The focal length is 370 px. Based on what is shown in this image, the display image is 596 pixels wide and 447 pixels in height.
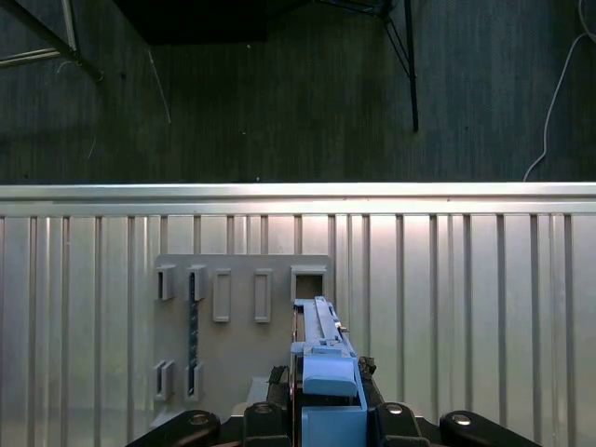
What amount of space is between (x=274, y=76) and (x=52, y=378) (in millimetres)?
1089

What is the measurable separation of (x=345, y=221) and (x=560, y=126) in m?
1.222

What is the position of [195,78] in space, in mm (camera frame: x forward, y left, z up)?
(1251, 352, 509)

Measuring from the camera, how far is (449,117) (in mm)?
1244

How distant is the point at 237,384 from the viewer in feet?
1.383

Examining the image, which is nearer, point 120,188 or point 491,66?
point 120,188

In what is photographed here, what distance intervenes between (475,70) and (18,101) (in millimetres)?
1578

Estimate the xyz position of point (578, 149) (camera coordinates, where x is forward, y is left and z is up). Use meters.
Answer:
(1.246, -0.961, 0.268)

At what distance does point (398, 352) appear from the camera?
0.429 metres

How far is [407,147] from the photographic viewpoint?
123.7 cm

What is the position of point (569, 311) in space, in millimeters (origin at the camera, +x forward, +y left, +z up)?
(427, -318, -98)

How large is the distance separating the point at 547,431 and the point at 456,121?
104.5cm

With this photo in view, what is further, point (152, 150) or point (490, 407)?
point (152, 150)

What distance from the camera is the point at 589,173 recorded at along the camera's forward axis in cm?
124.5

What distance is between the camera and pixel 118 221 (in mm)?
434

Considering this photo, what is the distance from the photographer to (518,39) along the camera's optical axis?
1.261 meters

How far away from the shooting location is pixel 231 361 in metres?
0.421

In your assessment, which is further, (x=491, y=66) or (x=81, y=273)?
(x=491, y=66)

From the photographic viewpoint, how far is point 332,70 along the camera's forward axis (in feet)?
4.087

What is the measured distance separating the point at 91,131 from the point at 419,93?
1128mm

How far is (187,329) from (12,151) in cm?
125.2
